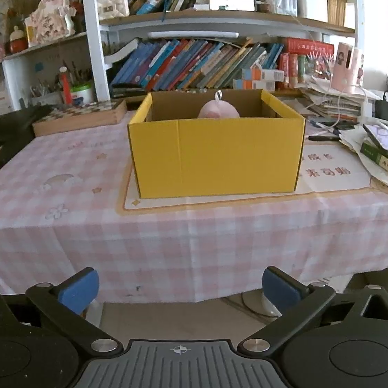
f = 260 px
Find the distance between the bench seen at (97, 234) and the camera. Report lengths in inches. Roughly 13.8 inches
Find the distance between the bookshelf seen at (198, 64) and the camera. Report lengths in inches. Roughly 33.4 inches
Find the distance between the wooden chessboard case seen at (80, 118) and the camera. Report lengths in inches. Roughly 27.3 inches
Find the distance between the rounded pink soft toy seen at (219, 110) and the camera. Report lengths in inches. Roughly 17.3 inches
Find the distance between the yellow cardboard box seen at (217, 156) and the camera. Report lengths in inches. Roughly 13.6 inches
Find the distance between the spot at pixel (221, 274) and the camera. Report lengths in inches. Roughly 15.9 inches
